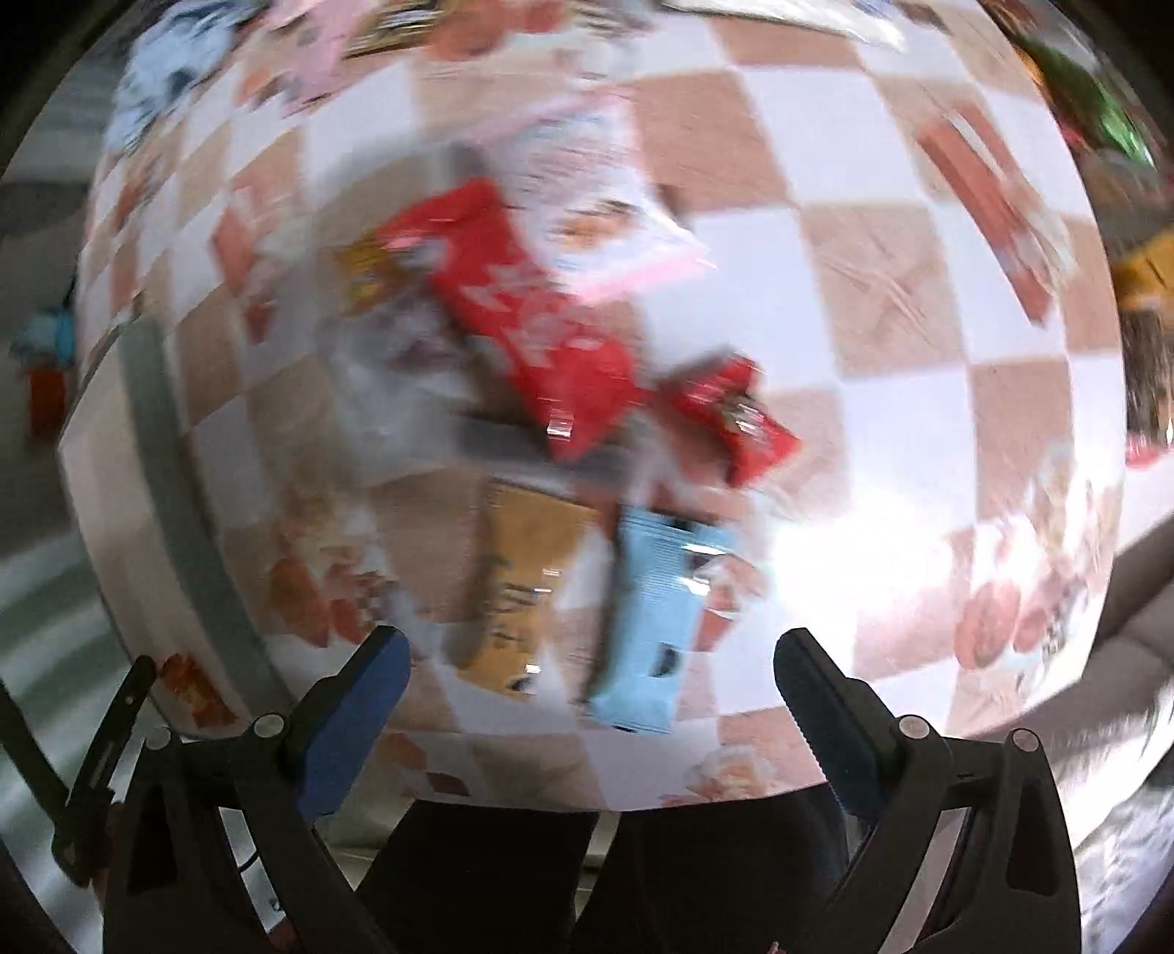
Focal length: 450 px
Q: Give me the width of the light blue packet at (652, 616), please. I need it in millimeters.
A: 45 millimeters
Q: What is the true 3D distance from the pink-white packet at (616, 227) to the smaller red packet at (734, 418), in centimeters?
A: 9.5 centimeters
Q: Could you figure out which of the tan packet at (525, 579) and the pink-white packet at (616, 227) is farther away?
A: the tan packet
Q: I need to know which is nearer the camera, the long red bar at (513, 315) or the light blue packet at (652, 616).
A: the long red bar
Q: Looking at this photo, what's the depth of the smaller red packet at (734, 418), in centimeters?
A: 16.8 centimeters
